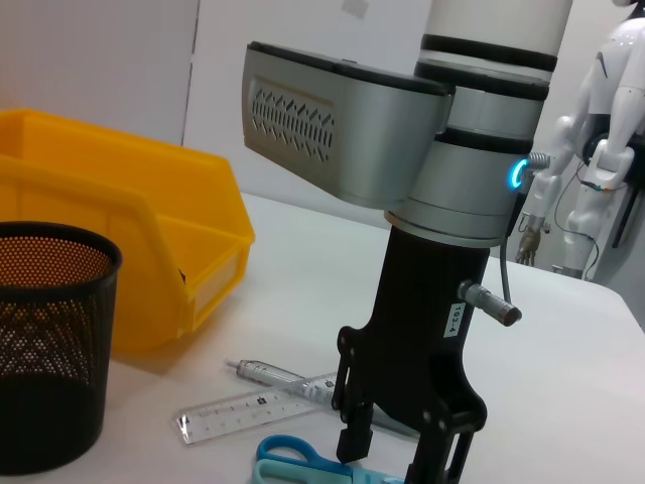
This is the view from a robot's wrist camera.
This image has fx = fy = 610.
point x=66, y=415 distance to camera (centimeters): 30.8
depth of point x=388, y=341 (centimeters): 28.4
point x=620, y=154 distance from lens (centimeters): 170.1
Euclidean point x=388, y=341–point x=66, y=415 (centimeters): 16.4
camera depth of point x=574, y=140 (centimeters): 200.8
